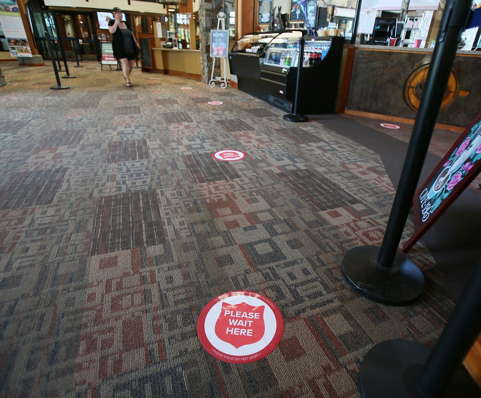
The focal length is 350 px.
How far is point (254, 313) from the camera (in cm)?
156.6
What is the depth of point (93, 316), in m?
1.544
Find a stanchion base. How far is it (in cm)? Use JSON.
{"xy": [382, 277], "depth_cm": 165.6}
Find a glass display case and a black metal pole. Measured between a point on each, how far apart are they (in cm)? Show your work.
Glass display case: at (309, 75), depth ~ 388.2 cm
Black metal pole: at (297, 87), depth ~ 370.7 cm
Difference in the image plane ~ 24.8 cm
Depth difference = 388.2 - 370.7 = 17.5 cm
Distance = sqrt(difference in the image plane**2 + depth difference**2) = sqrt(24.8**2 + 17.5**2) = 30.4 cm
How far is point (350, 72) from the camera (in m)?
3.988
